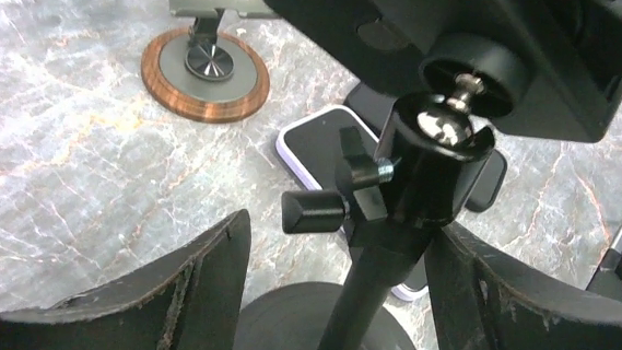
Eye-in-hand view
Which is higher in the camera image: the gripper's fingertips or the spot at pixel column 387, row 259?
the gripper's fingertips
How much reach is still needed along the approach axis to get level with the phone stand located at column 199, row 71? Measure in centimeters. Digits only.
16.8
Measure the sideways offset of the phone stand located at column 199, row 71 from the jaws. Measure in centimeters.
left by 10.0
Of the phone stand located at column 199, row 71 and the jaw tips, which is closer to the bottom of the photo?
the jaw tips
